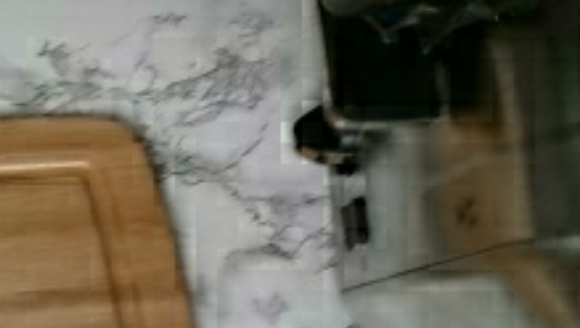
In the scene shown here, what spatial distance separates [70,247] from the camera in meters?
0.298

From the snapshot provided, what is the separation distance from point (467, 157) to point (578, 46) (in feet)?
0.120

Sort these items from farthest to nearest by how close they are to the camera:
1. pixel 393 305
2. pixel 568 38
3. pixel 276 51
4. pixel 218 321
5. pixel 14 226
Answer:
pixel 276 51, pixel 218 321, pixel 14 226, pixel 393 305, pixel 568 38

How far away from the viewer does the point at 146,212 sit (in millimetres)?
306

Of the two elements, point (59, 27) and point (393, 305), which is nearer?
point (393, 305)

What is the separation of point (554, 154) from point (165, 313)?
0.171 metres

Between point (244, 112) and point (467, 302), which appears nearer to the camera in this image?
point (467, 302)

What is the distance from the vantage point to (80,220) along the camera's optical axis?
30.0 centimetres

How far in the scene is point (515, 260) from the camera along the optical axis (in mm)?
182

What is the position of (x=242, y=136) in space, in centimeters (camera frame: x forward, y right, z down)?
(33.6, -2.0, -1.1)

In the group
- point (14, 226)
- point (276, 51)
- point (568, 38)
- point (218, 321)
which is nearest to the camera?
point (568, 38)

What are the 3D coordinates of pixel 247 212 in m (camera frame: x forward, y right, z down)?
(0.330, -0.017, 0.020)

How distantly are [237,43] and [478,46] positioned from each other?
168 mm

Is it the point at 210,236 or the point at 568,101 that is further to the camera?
the point at 210,236

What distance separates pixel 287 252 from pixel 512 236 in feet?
0.523

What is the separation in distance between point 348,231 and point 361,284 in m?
0.019

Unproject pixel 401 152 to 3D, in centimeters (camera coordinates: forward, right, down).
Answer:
(23.0, 3.1, -0.3)

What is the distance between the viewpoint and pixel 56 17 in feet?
1.088

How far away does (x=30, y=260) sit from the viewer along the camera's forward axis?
0.294 metres

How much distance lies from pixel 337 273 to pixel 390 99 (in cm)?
14.8

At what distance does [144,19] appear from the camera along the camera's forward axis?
1.110 ft

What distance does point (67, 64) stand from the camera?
32.8 centimetres

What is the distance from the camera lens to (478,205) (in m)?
0.190
